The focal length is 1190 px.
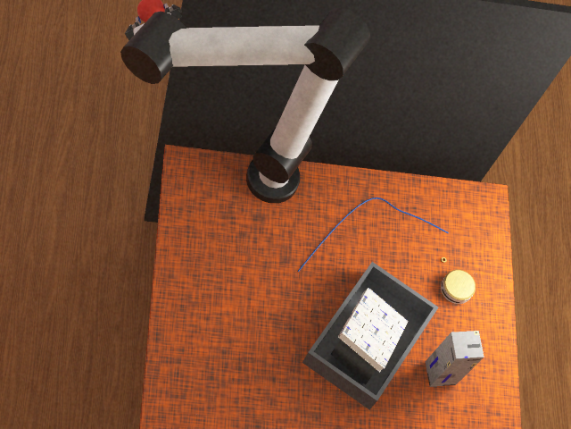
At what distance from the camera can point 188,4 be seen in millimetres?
2784

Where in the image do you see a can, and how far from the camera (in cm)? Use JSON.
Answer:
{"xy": [458, 286], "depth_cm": 304.3}

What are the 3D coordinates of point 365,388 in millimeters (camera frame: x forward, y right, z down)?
(2834, 190, 413)

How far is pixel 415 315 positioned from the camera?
3022 millimetres

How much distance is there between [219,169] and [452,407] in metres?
0.851

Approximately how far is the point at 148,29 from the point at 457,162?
1.223 meters

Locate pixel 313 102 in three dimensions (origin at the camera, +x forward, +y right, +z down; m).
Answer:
(2.673, 0.063, -0.251)

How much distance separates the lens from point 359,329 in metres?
2.853

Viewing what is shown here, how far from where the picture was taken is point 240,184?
3095mm

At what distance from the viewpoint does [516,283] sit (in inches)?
156.88

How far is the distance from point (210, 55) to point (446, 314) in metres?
0.977

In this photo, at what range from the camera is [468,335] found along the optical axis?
2.790 m

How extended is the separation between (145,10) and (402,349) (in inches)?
40.93

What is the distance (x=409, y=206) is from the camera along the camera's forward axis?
315.9 centimetres

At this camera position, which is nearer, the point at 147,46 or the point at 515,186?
the point at 147,46

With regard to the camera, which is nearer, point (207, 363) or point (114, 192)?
point (207, 363)

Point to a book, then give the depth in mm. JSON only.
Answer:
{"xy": [373, 329], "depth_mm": 2881}

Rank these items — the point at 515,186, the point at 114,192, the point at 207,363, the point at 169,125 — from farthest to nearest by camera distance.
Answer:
the point at 515,186, the point at 114,192, the point at 169,125, the point at 207,363

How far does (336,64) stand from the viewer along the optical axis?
8.140ft
